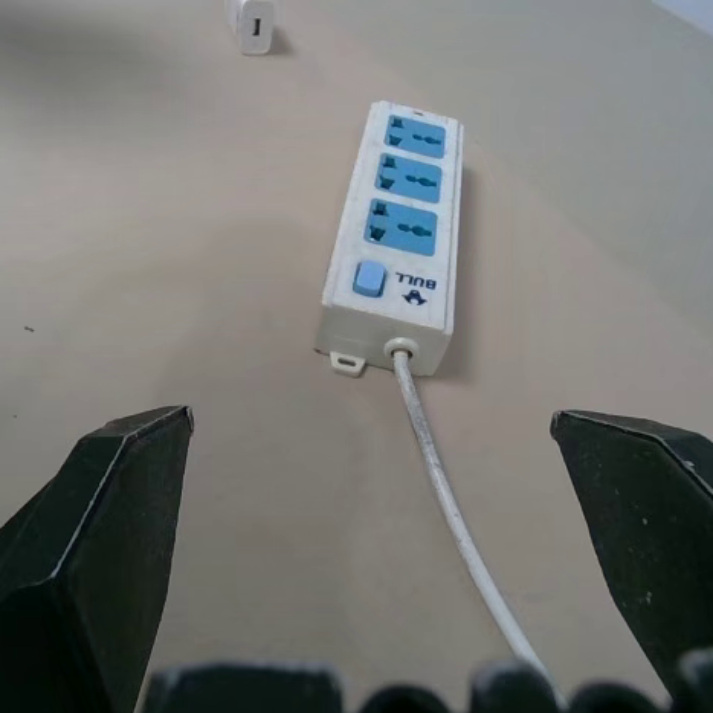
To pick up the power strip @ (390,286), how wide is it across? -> 5.7 cm
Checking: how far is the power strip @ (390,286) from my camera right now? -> 25.9 cm
